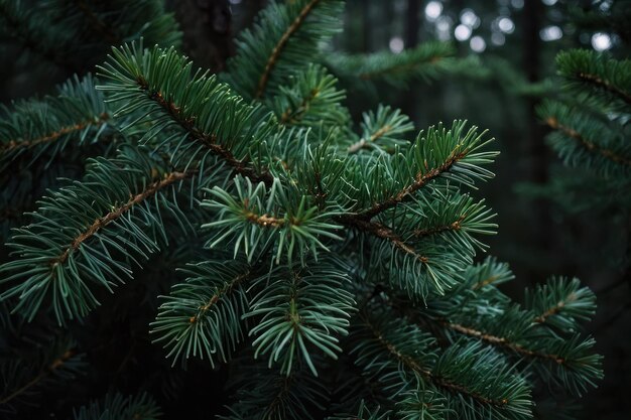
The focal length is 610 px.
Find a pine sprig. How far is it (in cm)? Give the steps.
Pixel: (424, 166)
Edge pixels: (358, 196), (492, 139)
Span in pixels = √((492 − 358)² + (196 − 139)²) = 146 px
Actual span ≈ 9.1 cm
Depth = focal length × actual span / span in pixels = 610 × 9.1 / 146 = 38.0 cm
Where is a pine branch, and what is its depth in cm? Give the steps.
Pixel: (185, 108)
Edge pixels: (113, 57), (272, 176)
Span in pixels = √((272 − 113)² + (176 − 57)²) = 199 px
Actual span ≈ 12.4 cm
Depth = focal length × actual span / span in pixels = 610 × 12.4 / 199 = 38.0 cm
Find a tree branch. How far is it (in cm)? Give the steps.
Pixel: (119, 213)
Edge pixels: (50, 261), (191, 172)
Span in pixels = √((191 − 50)² + (261 − 172)²) = 167 px
Actual span ≈ 10.9 cm
Depth = focal length × actual span / span in pixels = 610 × 10.9 / 167 = 39.8 cm
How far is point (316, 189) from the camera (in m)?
0.39
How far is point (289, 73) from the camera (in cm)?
56.4
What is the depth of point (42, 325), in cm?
54.6
